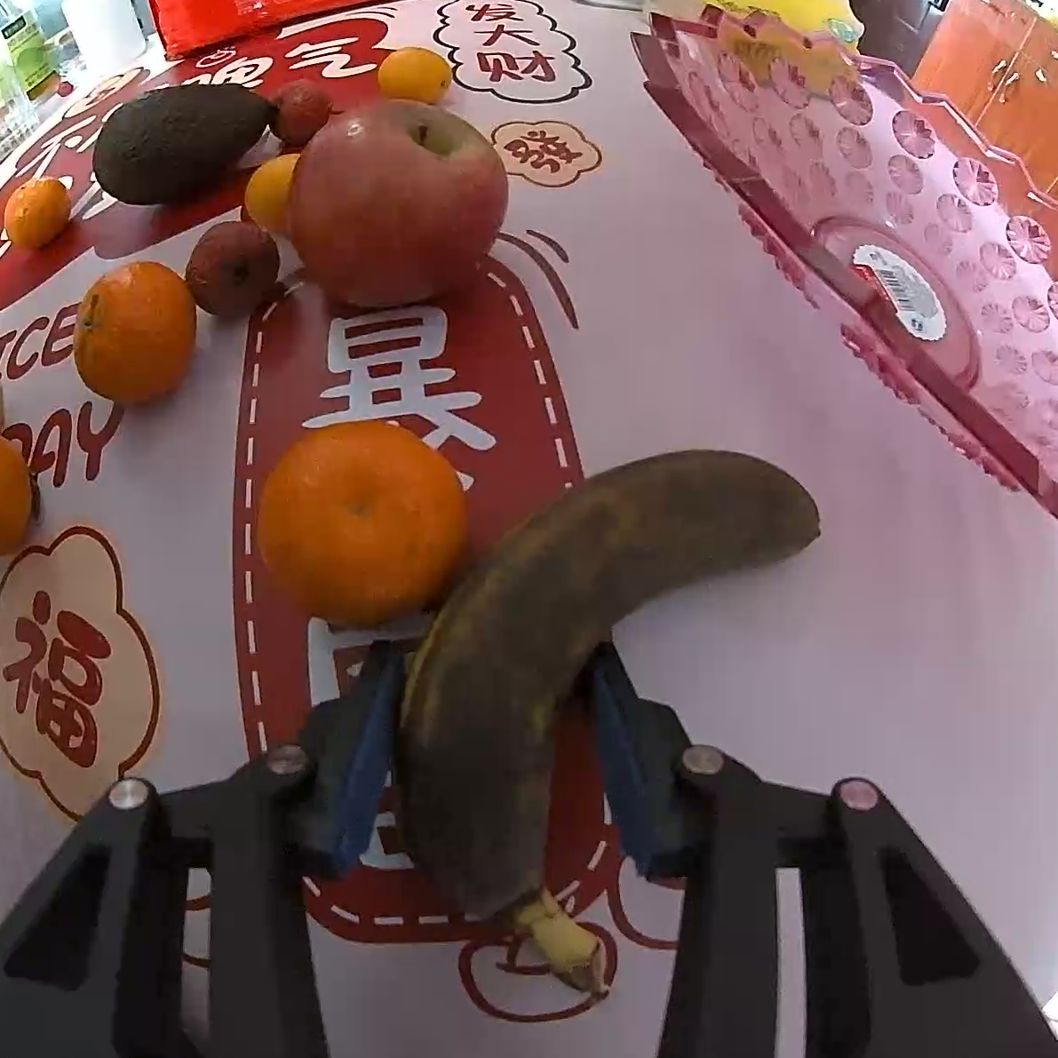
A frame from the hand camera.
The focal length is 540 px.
If you slide a card upward over the picture from the bottom, which of the large orange at pixel (362,515) or the avocado disappears sooner? The large orange.
Someone named the side of the red apple that the avocado is on and got it wrong. Which side did they name, right or left? Right.
Considering only the avocado and the dark brown banana, is the avocado in the background or the foreground? The background.
With view-space z negative in front of the camera, would the avocado or the large orange at pixel (362,515) have a z of greater magnitude? Answer the large orange at pixel (362,515) or the avocado. The avocado.
Reading the picture like a line of English text, which of the large orange at pixel (362,515) or the avocado would you reach last? The large orange.
Which way, right or left in the image, would the dark brown banana be shoved if the red apple were pushed straight into it? Right.
